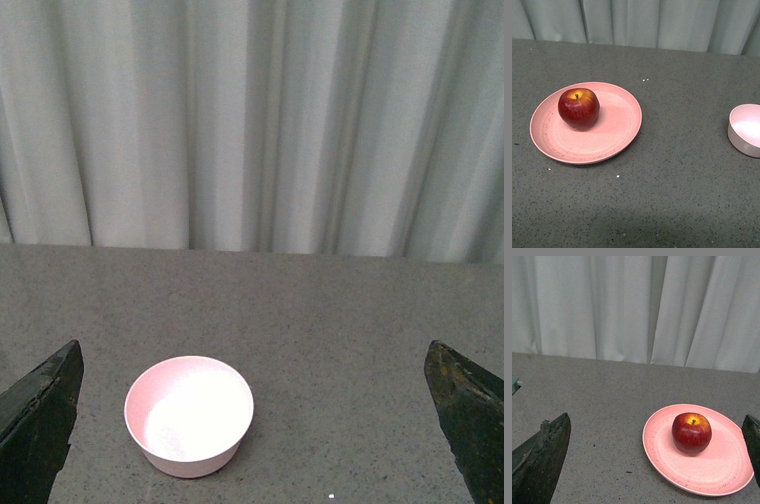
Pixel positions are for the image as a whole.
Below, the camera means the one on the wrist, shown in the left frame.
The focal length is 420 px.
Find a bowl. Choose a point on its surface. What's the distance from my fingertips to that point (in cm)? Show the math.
Where the fingertips would meet: pixel (244, 351), depth ≈ 10.0 cm
Bowl: pixel (188, 415), depth ≈ 43.4 cm
Forward = object depth - fingertip depth = 43.4 - 10.0 = 33.4 cm
Right of the fingertips ≈ -3.2 cm
Down from the fingertips ≈ 14.2 cm
Distance = √(forward² + right² + down²) = √(33.4² + (-3.2)² + 14.2²) = 36.4 cm
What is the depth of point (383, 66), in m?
0.608
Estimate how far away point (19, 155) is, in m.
0.649
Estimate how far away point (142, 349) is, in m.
0.528
